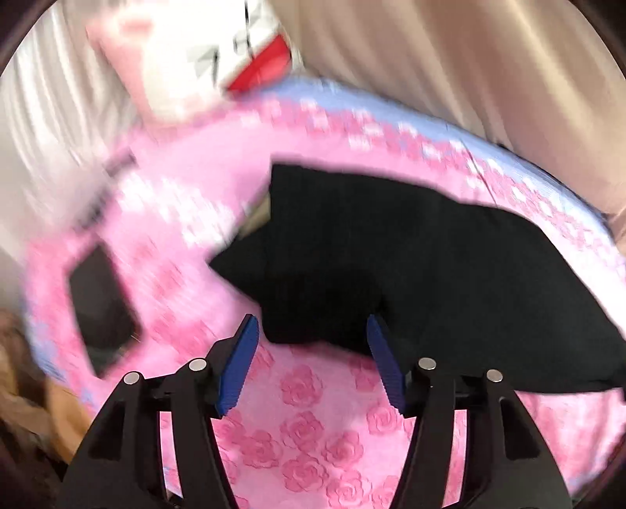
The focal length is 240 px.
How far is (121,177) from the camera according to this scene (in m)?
0.278

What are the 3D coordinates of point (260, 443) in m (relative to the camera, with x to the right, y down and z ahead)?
(-0.036, 0.134, 0.130)

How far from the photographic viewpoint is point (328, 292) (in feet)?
0.571

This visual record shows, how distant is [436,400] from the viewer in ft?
0.180

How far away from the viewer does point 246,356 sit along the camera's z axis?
0.098 m

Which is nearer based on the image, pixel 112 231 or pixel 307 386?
pixel 307 386

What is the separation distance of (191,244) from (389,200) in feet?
0.645

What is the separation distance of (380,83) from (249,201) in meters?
0.388

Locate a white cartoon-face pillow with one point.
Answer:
[219, 51]

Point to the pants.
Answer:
(411, 266)

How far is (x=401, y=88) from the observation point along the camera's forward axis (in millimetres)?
378

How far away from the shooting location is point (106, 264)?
0.188 meters

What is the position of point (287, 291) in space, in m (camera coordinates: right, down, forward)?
(-0.018, 0.026, 0.176)

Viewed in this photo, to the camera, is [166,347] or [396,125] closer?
[166,347]

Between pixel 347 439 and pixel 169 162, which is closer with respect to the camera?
pixel 347 439

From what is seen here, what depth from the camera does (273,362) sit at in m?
0.165

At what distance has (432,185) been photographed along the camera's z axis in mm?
285

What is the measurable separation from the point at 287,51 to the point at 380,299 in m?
0.506

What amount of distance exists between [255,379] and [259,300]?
6.1 centimetres
